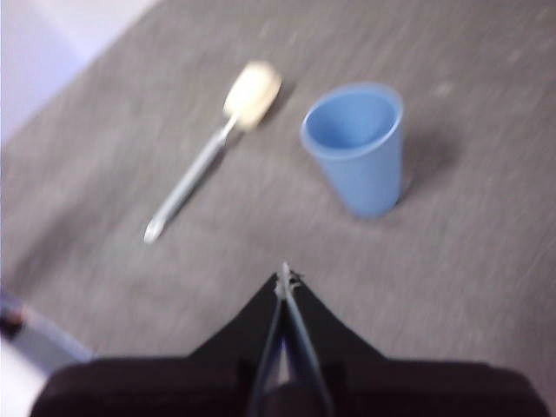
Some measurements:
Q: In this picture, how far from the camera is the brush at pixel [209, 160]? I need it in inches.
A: approx. 20.3 inches
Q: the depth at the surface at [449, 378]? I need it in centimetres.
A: approx. 5.6 centimetres
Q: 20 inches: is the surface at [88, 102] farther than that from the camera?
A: yes
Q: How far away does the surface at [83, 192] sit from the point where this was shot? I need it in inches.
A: approx. 22.4 inches
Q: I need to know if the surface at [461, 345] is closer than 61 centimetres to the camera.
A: yes
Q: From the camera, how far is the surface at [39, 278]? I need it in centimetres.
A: approx. 49.3 centimetres
